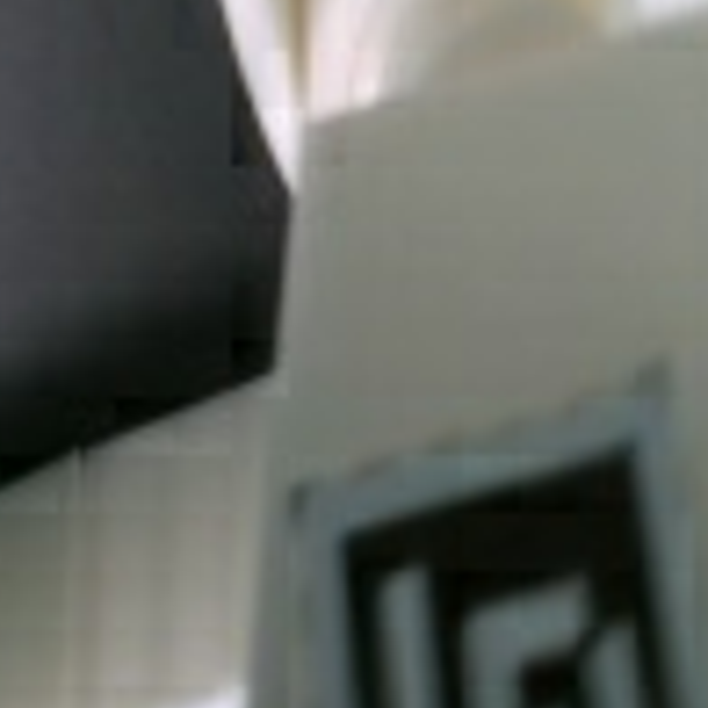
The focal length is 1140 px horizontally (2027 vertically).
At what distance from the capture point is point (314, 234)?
83 millimetres

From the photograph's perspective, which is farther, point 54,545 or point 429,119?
point 54,545

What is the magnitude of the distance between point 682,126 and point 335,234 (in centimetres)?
2.6

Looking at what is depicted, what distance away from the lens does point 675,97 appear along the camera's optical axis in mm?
83

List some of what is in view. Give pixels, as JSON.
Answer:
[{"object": "leg", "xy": [523, 646]}]

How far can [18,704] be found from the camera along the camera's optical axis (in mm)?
162

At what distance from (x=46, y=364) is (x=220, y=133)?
0.04 meters

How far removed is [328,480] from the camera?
0.08m

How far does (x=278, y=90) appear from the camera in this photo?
11.0cm

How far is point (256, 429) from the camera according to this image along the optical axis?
0.552ft

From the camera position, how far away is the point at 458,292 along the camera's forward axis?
80mm

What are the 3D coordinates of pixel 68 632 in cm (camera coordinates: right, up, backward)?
(-4.0, -2.2, -16.4)

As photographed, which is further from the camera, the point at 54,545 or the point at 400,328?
the point at 54,545

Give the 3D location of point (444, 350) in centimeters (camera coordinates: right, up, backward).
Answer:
(0.6, 0.0, -7.8)

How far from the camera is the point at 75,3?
0.468 ft

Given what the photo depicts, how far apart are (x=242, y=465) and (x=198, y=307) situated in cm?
1.4

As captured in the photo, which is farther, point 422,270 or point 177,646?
point 177,646
